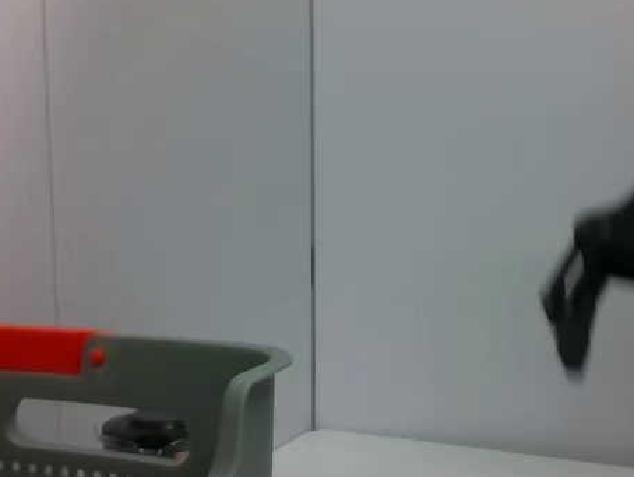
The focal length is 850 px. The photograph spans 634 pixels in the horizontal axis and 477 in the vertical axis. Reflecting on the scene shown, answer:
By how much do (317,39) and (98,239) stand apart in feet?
1.24

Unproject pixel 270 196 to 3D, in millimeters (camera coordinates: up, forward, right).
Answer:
(41, 831, -46)

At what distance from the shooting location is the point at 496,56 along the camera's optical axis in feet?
2.71

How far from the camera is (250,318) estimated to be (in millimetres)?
807

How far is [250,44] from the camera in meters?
0.79

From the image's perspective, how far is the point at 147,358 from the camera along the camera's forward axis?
42.7 centimetres

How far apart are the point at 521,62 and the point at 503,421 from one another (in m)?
0.36

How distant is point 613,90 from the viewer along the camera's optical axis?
79.0 cm

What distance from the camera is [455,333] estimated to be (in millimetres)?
866

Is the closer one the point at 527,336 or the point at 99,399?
the point at 99,399

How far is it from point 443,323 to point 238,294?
0.22 m

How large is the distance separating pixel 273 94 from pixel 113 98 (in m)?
0.23

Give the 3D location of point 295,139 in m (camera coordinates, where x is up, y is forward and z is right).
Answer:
(0.101, 0.869, -0.022)

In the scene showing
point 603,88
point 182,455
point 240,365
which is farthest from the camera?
point 603,88

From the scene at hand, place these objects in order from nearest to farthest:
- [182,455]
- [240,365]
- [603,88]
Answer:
[240,365], [182,455], [603,88]

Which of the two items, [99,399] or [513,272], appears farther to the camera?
[513,272]

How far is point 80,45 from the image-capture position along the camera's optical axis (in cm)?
60.1

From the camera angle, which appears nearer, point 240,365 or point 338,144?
point 240,365

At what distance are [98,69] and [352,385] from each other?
45.2cm

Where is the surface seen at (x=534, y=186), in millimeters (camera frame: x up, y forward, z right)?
(50, 823, 210)

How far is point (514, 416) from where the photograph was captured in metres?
0.85

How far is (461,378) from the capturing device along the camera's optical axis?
2.848ft

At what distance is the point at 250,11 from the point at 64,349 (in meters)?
0.44
